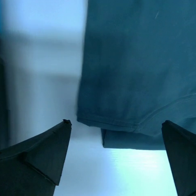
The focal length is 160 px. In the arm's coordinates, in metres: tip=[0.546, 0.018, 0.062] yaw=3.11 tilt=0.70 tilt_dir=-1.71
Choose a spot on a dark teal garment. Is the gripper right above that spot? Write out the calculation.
Dark teal garment: at (157, 61)
Going straight down, the gripper lands at: (112, 108)
Error right in the picture ≈ 0.059 m
Error up in the picture ≈ 0.061 m
Picture right, in the arm's axes = (cos(yaw), sin(yaw)) = (cos(3.11), sin(3.11)) = (-1.000, 0.032)
Picture up, in the arm's axes = (-sin(yaw), cos(yaw)) = (-0.032, -1.000)
Move = error right * picture right + error up * picture up = 0.059 * (-1.000, 0.032) + 0.061 * (-0.032, -1.000) = (-0.061, -0.059) m
New position = tip + move = (0.546, 0.018) + (-0.061, -0.059) = (0.485, -0.041) m
Distance to move = sqrt((-0.061)^2 + (-0.059)^2) = 0.085 m
Lined up (within 0.02 m)? 0.085 >= 0.02, so no
